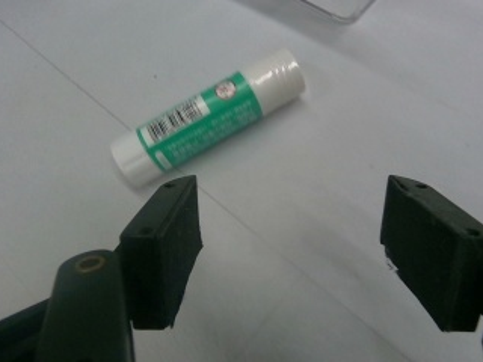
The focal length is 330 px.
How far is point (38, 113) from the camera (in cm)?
19.5
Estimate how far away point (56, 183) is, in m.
0.18
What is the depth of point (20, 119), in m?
0.20
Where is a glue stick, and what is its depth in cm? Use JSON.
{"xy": [261, 86], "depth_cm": 15.4}
